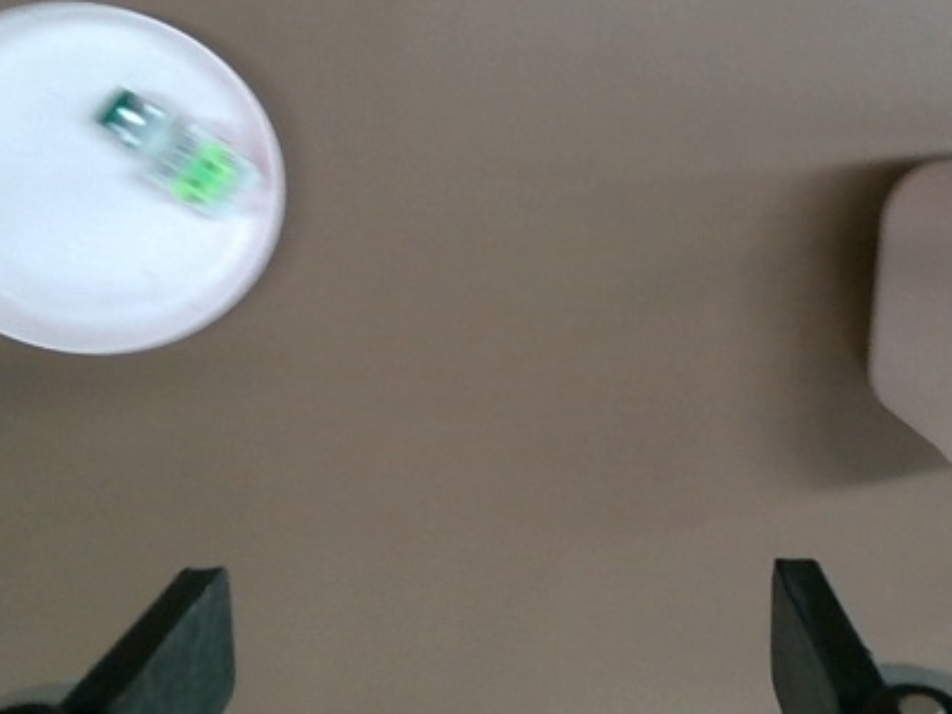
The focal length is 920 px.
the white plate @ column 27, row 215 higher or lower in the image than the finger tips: higher
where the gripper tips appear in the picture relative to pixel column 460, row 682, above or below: above
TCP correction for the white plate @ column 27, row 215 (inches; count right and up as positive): [-10.7, 1.8]
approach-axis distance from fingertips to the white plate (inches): 12.3
